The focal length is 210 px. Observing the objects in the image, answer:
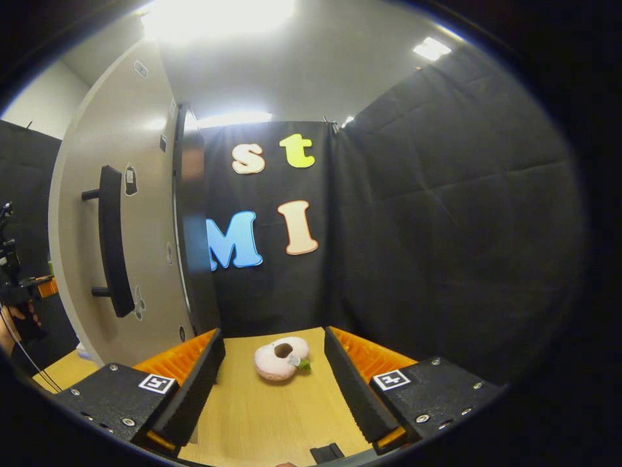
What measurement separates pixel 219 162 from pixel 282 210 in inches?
19.37

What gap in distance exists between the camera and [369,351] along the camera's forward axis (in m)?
0.11

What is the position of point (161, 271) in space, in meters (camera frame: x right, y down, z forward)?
(-0.264, 0.078, 0.295)

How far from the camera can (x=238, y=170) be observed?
1063 mm

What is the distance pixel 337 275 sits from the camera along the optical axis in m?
1.07

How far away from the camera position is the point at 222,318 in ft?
2.96

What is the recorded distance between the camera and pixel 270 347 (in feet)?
1.74

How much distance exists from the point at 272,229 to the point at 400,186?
65.3 centimetres

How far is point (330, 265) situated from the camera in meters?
1.06

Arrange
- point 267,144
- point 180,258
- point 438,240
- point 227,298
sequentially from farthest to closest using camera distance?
point 267,144
point 227,298
point 438,240
point 180,258

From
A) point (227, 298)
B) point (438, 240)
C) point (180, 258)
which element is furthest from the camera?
point (227, 298)

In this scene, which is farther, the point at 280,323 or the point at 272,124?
the point at 272,124

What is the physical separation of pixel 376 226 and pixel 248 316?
791 millimetres

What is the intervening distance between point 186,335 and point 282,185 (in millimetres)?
950

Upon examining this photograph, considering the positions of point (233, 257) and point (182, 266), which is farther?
point (233, 257)

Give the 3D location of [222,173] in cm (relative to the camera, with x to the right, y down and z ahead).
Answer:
(-47.9, -38.6, 103.5)

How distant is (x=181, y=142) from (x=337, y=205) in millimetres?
860

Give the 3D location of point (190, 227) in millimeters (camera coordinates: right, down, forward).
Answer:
(-302, -19, 461)

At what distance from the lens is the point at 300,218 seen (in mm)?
1077

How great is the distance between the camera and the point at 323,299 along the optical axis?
3.390ft

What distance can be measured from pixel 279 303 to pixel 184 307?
0.66 meters

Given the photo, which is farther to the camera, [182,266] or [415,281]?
[415,281]

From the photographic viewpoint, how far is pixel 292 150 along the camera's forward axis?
3.848ft
